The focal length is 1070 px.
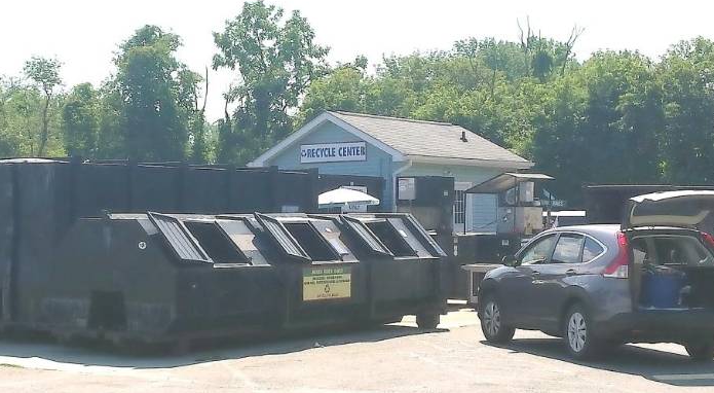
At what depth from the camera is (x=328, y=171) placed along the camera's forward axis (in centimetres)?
3328

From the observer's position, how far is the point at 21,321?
14107mm

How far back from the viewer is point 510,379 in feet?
36.4

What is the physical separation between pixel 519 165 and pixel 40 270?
23.1m

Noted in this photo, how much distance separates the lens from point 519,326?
1385 cm

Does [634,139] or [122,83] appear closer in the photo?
[634,139]

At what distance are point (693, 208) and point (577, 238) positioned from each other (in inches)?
54.9

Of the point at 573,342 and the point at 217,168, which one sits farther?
the point at 217,168

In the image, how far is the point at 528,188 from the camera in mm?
23818

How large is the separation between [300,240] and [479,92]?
4455 cm

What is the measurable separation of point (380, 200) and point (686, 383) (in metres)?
15.8

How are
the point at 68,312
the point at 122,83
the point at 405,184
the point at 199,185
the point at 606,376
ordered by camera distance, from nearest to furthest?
the point at 606,376, the point at 68,312, the point at 199,185, the point at 405,184, the point at 122,83

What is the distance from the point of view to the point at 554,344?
14.4m

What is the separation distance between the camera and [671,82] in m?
42.1

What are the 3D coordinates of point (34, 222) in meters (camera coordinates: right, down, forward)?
(-4.36, 0.35, 14.39)

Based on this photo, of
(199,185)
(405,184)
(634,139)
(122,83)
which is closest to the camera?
(199,185)

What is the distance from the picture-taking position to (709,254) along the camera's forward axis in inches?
497

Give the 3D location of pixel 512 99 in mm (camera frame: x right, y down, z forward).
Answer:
(7941, -4970, 54820)

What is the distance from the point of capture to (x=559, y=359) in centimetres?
1272

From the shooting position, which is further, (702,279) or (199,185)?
(199,185)

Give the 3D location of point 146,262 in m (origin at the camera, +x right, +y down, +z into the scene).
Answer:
(-2.52, 0.79, 12.75)

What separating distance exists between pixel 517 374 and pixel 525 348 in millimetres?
2561

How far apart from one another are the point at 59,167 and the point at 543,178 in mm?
12303
